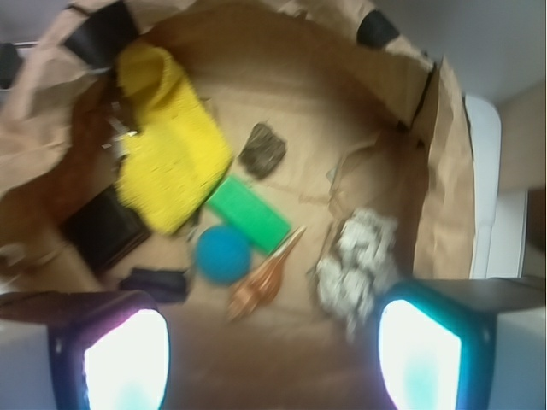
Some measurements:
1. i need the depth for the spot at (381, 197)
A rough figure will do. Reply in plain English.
Close to 21 centimetres.
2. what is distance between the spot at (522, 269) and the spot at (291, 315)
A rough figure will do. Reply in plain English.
19 centimetres or so.
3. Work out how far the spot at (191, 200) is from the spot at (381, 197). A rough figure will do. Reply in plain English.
14 centimetres or so.
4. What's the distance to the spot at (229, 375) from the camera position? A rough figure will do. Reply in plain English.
Roughly 20 centimetres from the viewpoint.
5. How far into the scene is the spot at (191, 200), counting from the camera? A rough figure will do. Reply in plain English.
Looks like 20 centimetres.
